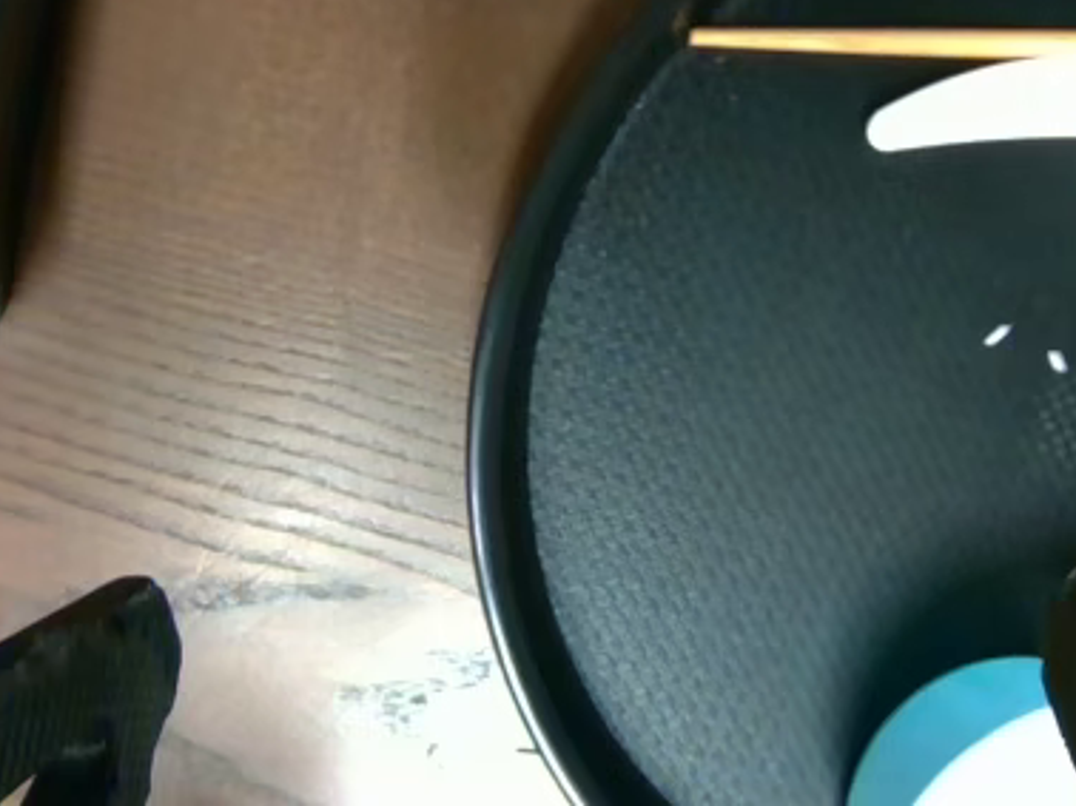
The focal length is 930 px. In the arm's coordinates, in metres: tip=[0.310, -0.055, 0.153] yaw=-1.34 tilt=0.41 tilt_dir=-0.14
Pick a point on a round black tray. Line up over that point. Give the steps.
Round black tray: pixel (798, 491)
Spot straight below the gripper: (519, 375)
Error right in the picture ≈ 0.081 m
Error up in the picture ≈ -0.035 m
Picture right, in the arm's axes = (cos(yaw), sin(yaw)) = (cos(-1.34), sin(-1.34)) = (0.229, -0.973)
Picture up, in the arm's axes = (-sin(yaw), cos(yaw)) = (0.973, 0.229)
Move = error right × picture right + error up × picture up = 0.081 × (0.229, -0.973) + (-0.035) × (0.973, 0.229) = (-0.016, -0.087) m
Goal = tip + move = (0.310, -0.055) + (-0.016, -0.087) = (0.294, -0.142) m
Length of the move = √((-0.016)² + (-0.087)²) = 0.088 m
Lined up already (within 0.02 m)? 0.088 ≥ 0.02, so no
